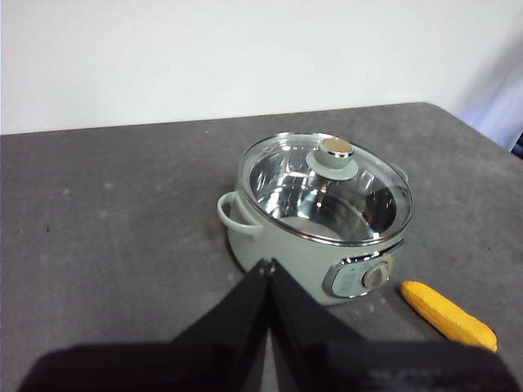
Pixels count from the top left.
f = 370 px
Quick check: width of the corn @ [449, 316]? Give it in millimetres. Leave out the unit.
44

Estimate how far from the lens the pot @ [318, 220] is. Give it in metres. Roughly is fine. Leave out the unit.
0.62

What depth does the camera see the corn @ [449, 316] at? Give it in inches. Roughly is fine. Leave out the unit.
19

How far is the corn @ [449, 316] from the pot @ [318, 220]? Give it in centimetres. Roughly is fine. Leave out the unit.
23

